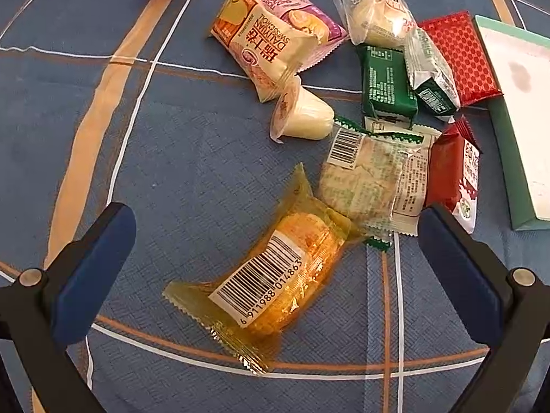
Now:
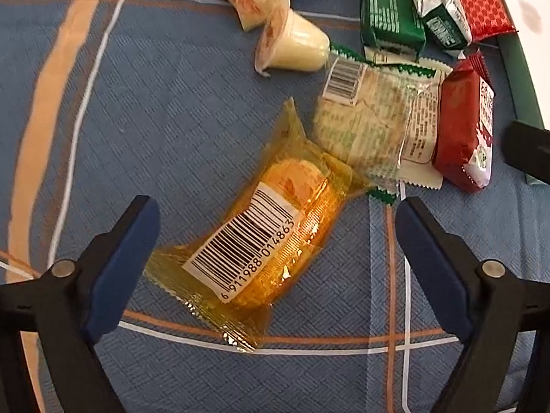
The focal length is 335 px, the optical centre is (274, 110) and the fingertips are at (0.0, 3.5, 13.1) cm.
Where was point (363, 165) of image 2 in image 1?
[361, 218]
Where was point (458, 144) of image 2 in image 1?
[444, 198]
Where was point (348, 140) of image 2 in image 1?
[348, 197]
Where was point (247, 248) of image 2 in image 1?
[263, 282]
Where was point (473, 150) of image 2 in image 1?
[456, 203]
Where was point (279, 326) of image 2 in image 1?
[287, 353]
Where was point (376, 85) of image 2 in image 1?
[372, 151]
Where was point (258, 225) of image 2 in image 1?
[273, 263]
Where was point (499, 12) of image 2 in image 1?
[486, 77]
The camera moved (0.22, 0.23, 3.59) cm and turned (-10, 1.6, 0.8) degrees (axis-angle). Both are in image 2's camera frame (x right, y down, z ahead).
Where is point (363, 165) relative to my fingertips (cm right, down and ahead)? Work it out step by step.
Same point in image 1: (361, 218)
Lens distortion: too large to triangulate
Depth by eye ≈ 16.5 cm
Right of the camera = (x - centre x) · depth / focal length = (363 - 274) · 16.5 / 335 = 4.4 cm
Down from the camera = (y - centre y) · depth / focal length = (165 - 110) · 16.5 / 335 = 2.7 cm
From the fingertips = (right, down, depth) - fingertips = (4.4, 2.7, 16.5) - (0.0, 3.5, 13.1) = (4.4, -0.8, 3.4) cm
If I closed now, would that point be between the fingertips? no
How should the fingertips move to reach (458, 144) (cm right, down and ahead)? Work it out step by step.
Same point in image 1: (444, 198)
Lens distortion: large, but it mostly cancels out here
Without the rotation = (444, 198) rotated by (10, -1.6, -0.8) degrees = (428, 135)
Parallax in x = 428 - 458 = -30 px
Pixels from centre = 428 - 274 = 154 px
Depth = (focal length · move right - pixels from centre · move ahead) / parallax = (335 · 0.22 - 154 · 3.59) / (-30) = (73.7 - 552.86) / (-30) = -479.16 / (-30) = 16.0 cm
Right of the camera ≈ 9.9 cm
Down from the camera ≈ 1.8 cm
From the fingertips = (right, down, depth) - fingertips = (9.9, 1.8, 16.0) - (0.0, 3.5, 13.1) = (9.9, -1.7, 2.9) cm
If I closed now, would that point be between the fingertips? no
